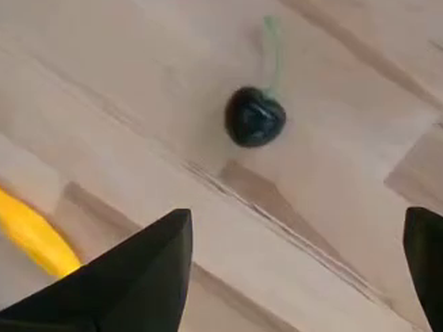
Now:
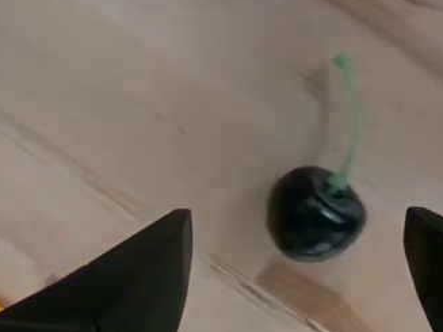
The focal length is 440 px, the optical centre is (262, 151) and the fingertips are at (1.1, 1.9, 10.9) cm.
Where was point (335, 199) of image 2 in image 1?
[266, 103]
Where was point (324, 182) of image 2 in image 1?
[260, 94]
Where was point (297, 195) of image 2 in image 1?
[242, 100]
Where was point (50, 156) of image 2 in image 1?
[76, 90]
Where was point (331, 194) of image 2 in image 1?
[264, 100]
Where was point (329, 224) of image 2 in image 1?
[263, 117]
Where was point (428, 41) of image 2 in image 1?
[321, 10]
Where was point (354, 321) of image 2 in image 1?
[284, 203]
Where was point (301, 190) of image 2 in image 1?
[244, 97]
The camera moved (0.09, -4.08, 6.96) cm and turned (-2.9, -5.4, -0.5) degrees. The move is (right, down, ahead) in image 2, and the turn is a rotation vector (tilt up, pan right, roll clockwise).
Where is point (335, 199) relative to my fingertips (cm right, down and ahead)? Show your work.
Same point in image 1: (266, 103)
Lens distortion: small
Without the rotation = (266, 103) rotated by (2.9, 5.4, 0.5) degrees = (308, 80)
Disparity in y = 80 − 199 = -119 px
Pixels from centre = 80 − 151 = -71 px
Depth = (focal length × move down − pixels from centre × move ahead) / disparity = (440 × (-4.08) − (-71) × 6.96) / (-119) = (-1795.2 − (-494.16)) / (-119) = -1301.04 / (-119) = 10.9 cm
Right of the camera = (x − centre x) × depth / focal length = (335 − 262) × 10.9 / 440 = 1.8 cm
Down from the camera = (y − centre y) × depth / focal length = (199 − 151) × 10.9 / 440 = 1.2 cm
Offset = (right, down, depth) − fingertips = (1.8, 1.2, 10.9) − (1.1, 1.9, 10.9) = (0.7, -0.7, 0.0) cm
Would closing now pinch that exact spot? yes
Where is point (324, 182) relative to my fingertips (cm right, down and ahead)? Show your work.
Same point in image 1: (260, 94)
Lens distortion: small
Without the rotation = (260, 94) rotated by (2.9, 5.4, 0.5) degrees = (302, 71)
Disparity in y = 71 − 182 = -111 px
Pixels from centre = 71 − 151 = -80 px
Depth = (focal length × move down − pixels from centre × move ahead) / disparity = (440 × (-4.08) − (-80) × 6.96) / (-111) = (-1795.2 − (-556.8)) / (-111) = -1238.4 / (-111) = 11.2 cm
Right of the camera = (x − centre x) × depth / focal length = (324 − 262) × 11.2 / 440 = 1.6 cm
Down from the camera = (y − centre y) × depth / focal length = (182 − 151) × 11.2 / 440 = 0.8 cm
Offset = (right, down, depth) − fingertips = (1.6, 0.8, 11.2) − (1.1, 1.9, 10.9) = (0.5, -1.1, 0.3) cm
Would closing now pinch that exact spot? maybe
